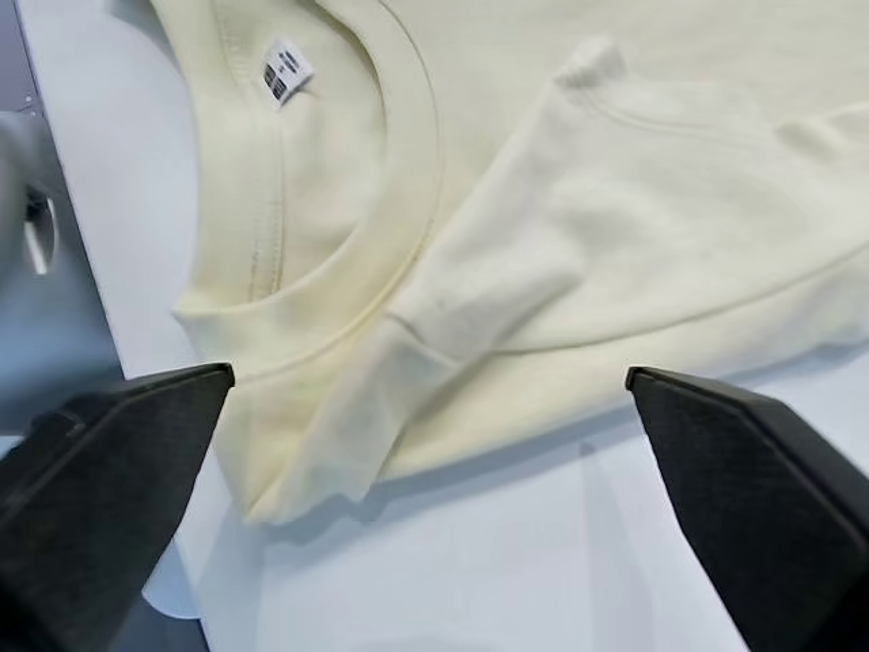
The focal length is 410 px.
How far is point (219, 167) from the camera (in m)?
0.126
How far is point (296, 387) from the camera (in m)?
0.111
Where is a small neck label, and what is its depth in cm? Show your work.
Position in the image: (288, 71)
Edge pixels: (266, 85), (300, 54)
Apparent size = √((300 - 266)² + (85 - 54)²) = 46 px
Actual size ≈ 1.6 cm
Depth = focal length · actual size / apparent size = 410 · 1.6 / 46 = 14.3 cm
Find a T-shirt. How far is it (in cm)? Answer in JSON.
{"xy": [484, 220], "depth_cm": 11.3}
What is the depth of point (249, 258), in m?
0.120
